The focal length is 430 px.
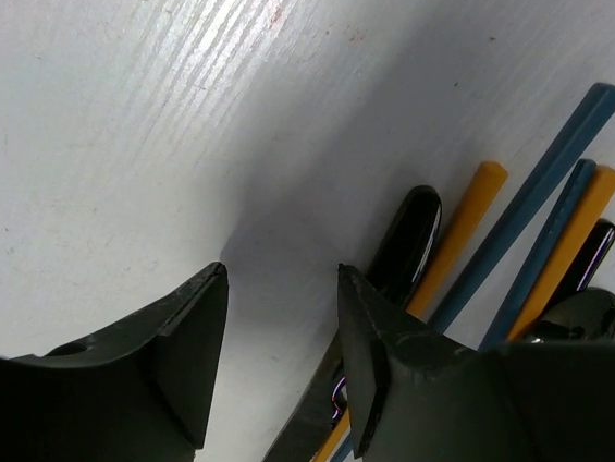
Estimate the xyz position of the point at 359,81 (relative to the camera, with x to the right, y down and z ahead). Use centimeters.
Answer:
(1.4, -4.1, 11.8)

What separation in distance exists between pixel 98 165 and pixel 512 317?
0.490 feet

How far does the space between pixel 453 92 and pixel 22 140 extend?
13.3cm

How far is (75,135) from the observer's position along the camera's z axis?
13.1 cm

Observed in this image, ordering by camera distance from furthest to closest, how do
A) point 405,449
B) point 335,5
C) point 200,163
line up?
point 200,163 > point 335,5 > point 405,449

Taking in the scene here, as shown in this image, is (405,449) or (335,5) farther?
(335,5)

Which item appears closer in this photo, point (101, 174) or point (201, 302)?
point (201, 302)

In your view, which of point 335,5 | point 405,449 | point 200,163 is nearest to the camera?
point 405,449

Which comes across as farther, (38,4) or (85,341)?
(38,4)

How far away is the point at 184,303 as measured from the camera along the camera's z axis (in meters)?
0.104

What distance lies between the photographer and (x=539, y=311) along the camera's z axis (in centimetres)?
14.7

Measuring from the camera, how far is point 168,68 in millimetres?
119

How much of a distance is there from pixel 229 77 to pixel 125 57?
3.0 cm

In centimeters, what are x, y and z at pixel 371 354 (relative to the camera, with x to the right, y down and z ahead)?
(1.2, 2.3, 8.0)

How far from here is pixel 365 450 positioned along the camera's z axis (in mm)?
91

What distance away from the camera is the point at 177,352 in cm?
9.3

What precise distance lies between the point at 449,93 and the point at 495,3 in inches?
0.93

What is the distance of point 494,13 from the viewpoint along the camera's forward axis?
0.108 meters

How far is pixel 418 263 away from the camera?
14.1 cm

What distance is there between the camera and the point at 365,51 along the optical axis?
0.114 m

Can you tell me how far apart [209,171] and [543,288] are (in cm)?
11.6

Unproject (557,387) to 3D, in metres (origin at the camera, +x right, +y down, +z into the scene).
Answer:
(0.019, 0.012, 0.033)

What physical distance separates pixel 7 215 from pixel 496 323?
0.585 ft
